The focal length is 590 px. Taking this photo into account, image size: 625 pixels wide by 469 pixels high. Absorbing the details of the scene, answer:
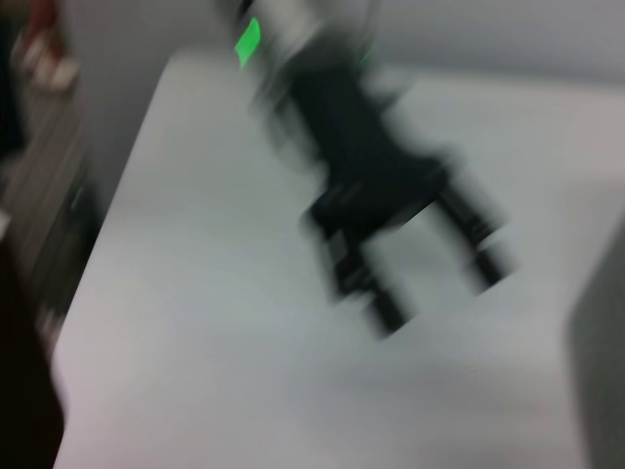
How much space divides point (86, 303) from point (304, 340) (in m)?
0.162

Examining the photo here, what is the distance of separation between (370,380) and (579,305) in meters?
0.150

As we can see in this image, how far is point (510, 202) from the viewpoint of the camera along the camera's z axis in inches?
21.49

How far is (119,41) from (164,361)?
0.503m

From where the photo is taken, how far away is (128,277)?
1.496 feet

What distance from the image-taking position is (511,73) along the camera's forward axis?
0.730 meters

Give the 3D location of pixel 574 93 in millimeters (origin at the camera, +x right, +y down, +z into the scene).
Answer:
(299, -168, 697)

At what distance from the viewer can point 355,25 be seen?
0.714 metres

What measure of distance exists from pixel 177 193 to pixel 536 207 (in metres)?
0.325

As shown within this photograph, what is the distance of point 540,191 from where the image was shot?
0.559m

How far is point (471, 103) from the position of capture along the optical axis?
2.179ft

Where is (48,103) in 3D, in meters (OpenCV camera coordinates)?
(-0.894, -0.444, 1.977)

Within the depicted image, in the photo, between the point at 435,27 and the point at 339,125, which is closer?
the point at 339,125

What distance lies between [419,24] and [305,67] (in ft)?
1.362

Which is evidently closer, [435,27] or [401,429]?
[401,429]

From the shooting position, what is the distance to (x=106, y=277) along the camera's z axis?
0.455 metres

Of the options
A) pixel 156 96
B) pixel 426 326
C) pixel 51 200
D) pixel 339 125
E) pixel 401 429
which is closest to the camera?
pixel 339 125

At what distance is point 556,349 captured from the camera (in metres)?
0.430

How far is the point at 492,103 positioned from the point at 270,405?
445 millimetres

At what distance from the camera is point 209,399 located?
0.386 m

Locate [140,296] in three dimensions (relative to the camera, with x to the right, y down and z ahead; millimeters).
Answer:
(-133, 44, 443)

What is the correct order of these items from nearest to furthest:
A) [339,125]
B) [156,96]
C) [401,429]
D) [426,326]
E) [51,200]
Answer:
1. [339,125]
2. [401,429]
3. [426,326]
4. [156,96]
5. [51,200]

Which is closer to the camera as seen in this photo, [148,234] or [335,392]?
[335,392]
